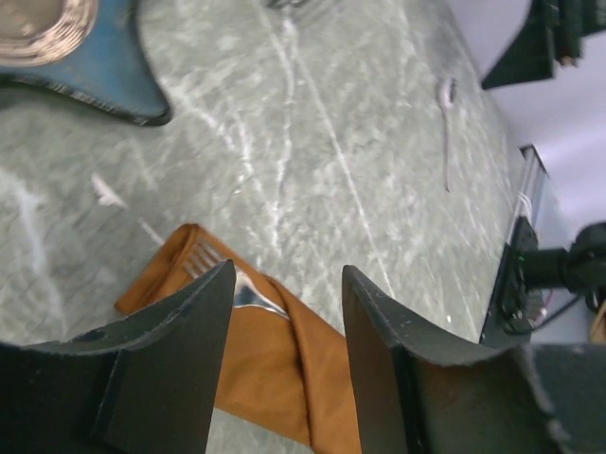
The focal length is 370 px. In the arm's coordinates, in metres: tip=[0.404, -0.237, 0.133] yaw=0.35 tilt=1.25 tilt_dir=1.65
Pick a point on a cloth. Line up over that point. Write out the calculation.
Cloth: at (285, 380)
Going straight down, the gripper lands at: (179, 293)
Gap right in the image ≈ 0.077 m
Gap up in the image ≈ -0.056 m
Image right, in the arm's axes = (cos(yaw), sin(yaw)) = (cos(0.35), sin(0.35)) = (0.939, 0.343)
Image up, in the arm's axes = (-sin(yaw), cos(yaw)) = (-0.343, 0.939)
Move = gap right × image right + gap up × image up = 0.077 × (0.939, 0.343) + (-0.056) × (-0.343, 0.939) = (0.092, -0.026) m
Target = tip + move = (0.404, -0.237) + (0.092, -0.026) = (0.496, -0.263) m
Length of the move = √(0.092² + (-0.026)²) = 0.096 m
Lined up already (within 0.02 m)? 0.096 ≥ 0.02, so no
